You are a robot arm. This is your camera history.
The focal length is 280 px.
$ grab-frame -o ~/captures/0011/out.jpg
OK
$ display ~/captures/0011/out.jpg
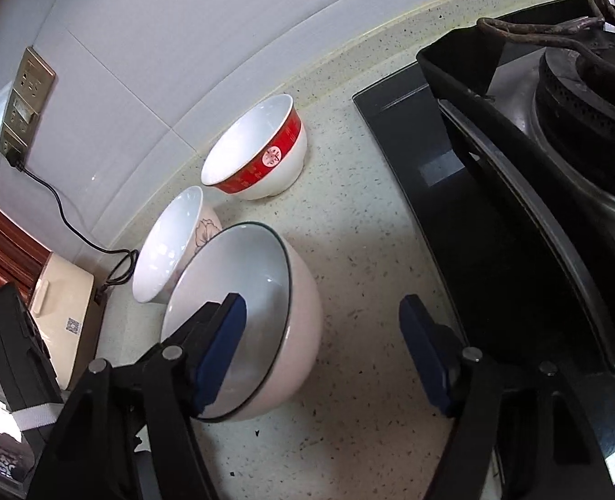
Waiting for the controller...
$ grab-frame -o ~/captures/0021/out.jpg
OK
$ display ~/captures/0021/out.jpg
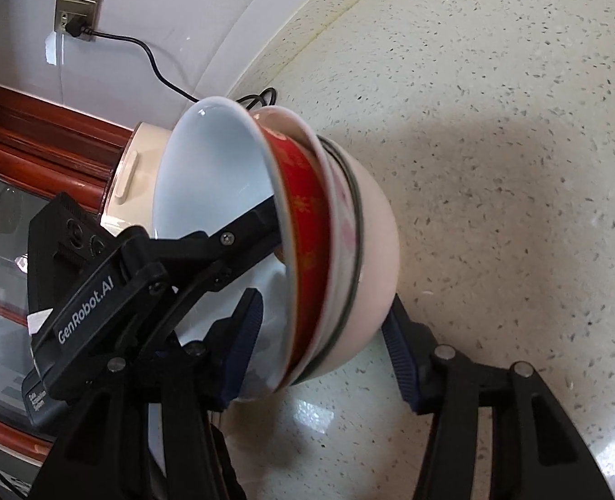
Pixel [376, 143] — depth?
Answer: 5.8 in
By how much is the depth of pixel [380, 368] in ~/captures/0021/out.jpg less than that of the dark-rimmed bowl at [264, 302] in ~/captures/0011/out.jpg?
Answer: 2.1 in
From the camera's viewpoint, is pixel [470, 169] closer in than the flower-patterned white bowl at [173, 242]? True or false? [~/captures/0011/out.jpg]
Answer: true
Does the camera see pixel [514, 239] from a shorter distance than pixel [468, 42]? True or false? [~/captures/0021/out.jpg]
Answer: true
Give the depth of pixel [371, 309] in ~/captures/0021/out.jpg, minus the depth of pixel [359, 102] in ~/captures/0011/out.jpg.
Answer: -6.1 in
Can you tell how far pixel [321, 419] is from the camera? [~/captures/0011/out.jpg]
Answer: 5.2 in
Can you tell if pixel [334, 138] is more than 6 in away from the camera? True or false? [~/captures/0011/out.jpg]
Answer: true
